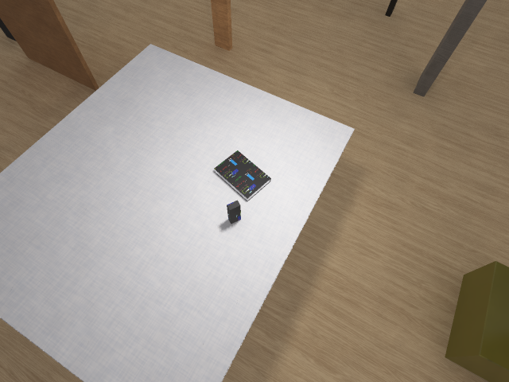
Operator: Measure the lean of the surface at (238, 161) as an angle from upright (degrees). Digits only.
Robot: 90
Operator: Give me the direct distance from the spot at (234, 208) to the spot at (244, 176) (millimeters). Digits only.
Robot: 188
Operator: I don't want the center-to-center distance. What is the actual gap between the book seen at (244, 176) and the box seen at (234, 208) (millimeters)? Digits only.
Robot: 58
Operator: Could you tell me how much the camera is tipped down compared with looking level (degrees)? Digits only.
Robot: 60
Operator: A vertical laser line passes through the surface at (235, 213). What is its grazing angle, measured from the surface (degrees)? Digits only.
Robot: 0
